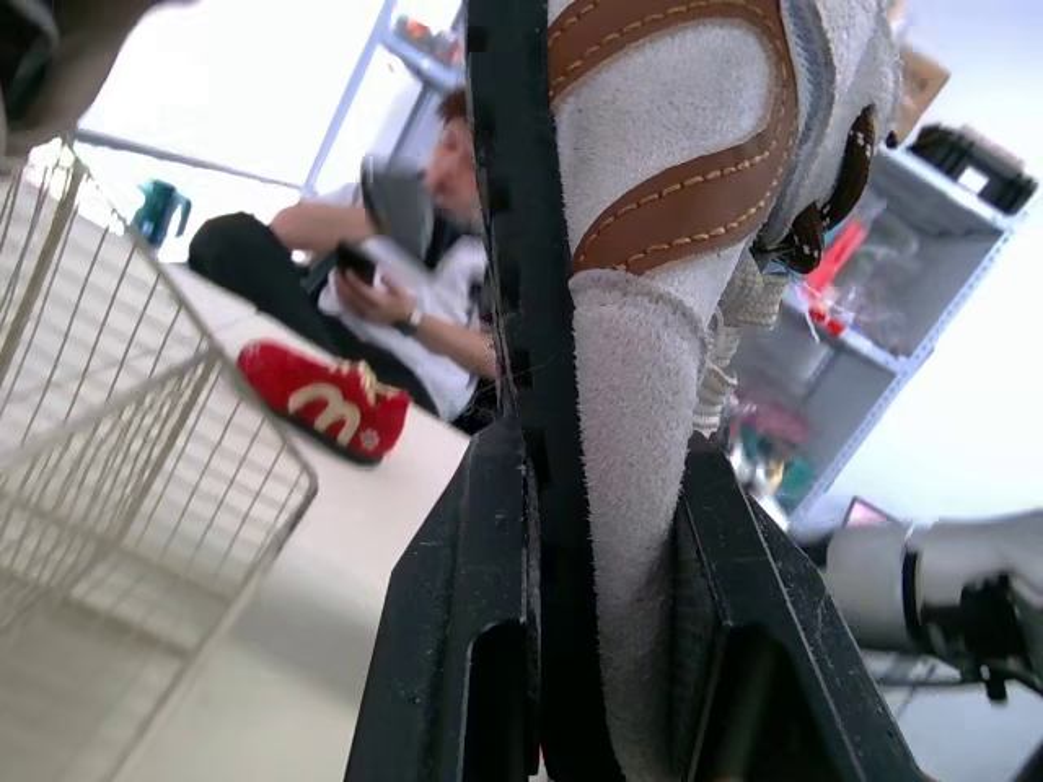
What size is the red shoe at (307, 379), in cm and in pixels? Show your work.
Real size ≈ 15.3 cm
Endpoints: (251, 343), (398, 438)
Size in the image = sqrt((398 - 251)^2 + (438 - 343)^2) = 175 px
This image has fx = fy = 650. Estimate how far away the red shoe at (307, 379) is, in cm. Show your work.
Depth = focal length * real size / size in the image = 650 * 15.3 / 175 = 56.8 cm
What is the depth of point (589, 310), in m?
0.075
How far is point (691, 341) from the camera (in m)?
0.075
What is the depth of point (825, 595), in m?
0.063
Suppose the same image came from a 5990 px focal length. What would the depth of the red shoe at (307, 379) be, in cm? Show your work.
Depth = focal length * real size / size in the image = 5990 * 15.3 / 175 = 523.7 cm
